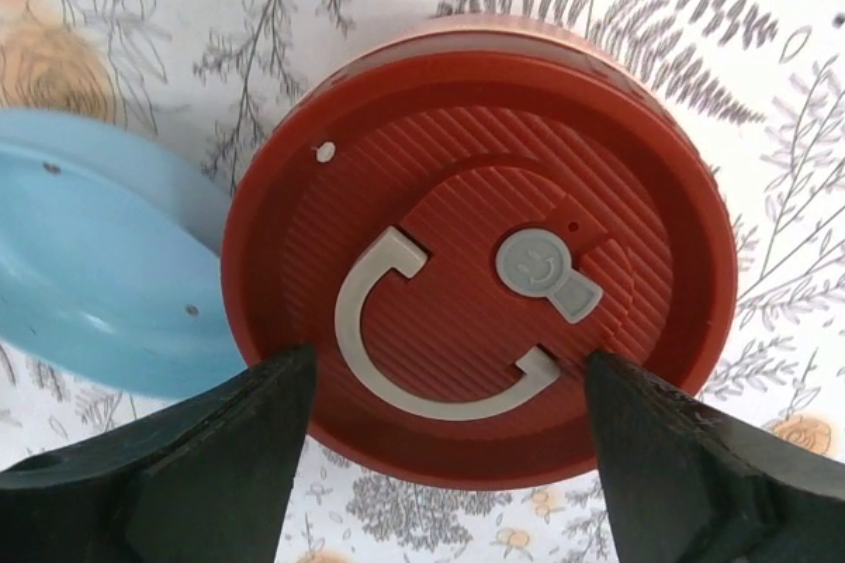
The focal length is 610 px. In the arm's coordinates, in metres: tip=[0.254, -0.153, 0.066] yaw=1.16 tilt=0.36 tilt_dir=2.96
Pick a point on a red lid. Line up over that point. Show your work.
Red lid: at (478, 221)
Going straight down, the gripper lands at: (445, 366)
Error right in the image ~ 0.008 m
Error up in the image ~ 0.039 m
Image right, in the arm's axes = (cos(yaw), sin(yaw)) = (cos(1.16), sin(1.16)) = (0.399, 0.917)
Image up, in the arm's axes = (-sin(yaw), cos(yaw)) = (-0.917, 0.399)
Move = error right * image right + error up * image up = 0.008 * (0.399, 0.917) + 0.039 * (-0.917, 0.399) = (-0.033, 0.023) m
New position = tip + move = (0.254, -0.153) + (-0.033, 0.023) = (0.221, -0.130) m
Distance to move = sqrt((-0.033)**2 + 0.023**2) = 0.040 m
Lined up before moving (within 0.02 m)? 0.040 >= 0.02, so no
